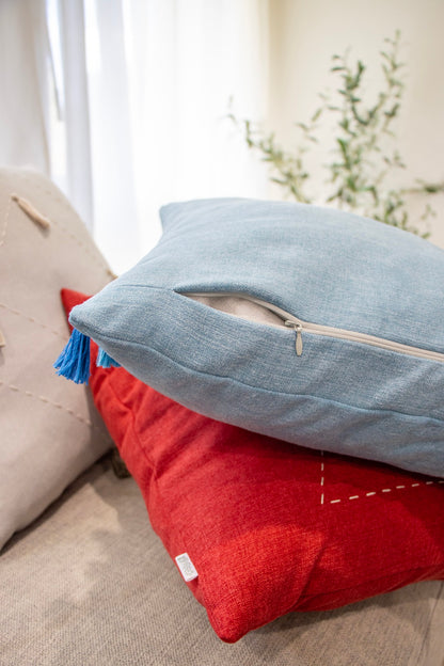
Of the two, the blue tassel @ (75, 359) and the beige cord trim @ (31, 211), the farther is the beige cord trim.
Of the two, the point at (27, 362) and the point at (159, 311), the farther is the point at (27, 362).
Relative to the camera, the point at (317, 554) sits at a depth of 0.626 meters.
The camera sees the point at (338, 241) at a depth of 0.672 meters.
